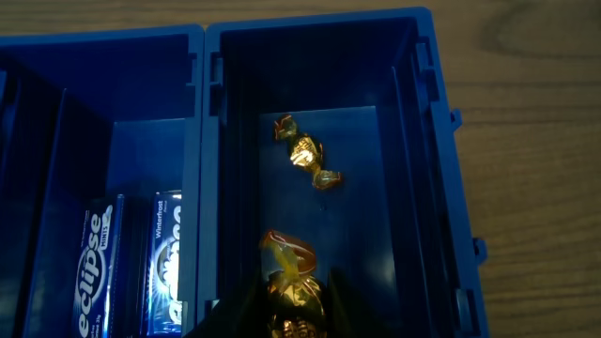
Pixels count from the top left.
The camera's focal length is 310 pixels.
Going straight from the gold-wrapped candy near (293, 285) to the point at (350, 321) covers 2.1 centimetres.
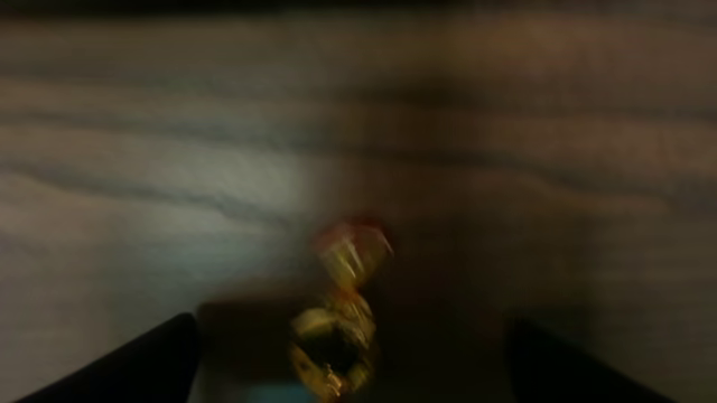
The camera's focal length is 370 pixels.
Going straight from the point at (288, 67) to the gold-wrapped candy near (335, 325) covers 6.6 centimetres.
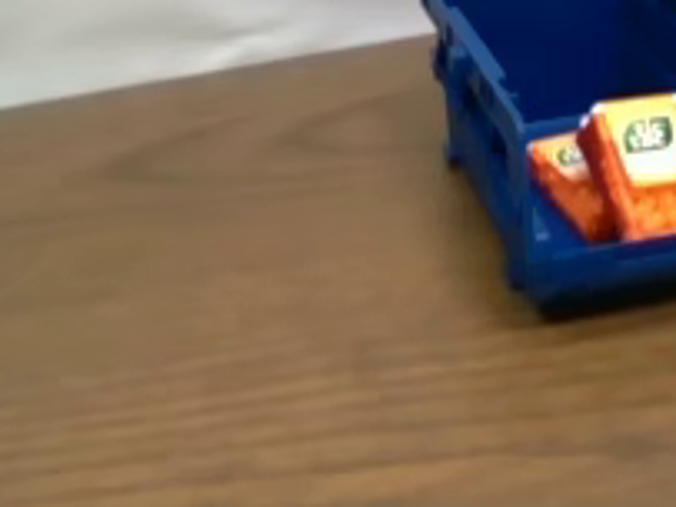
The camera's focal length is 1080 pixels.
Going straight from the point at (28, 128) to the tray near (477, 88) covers 28.9 centimetres.
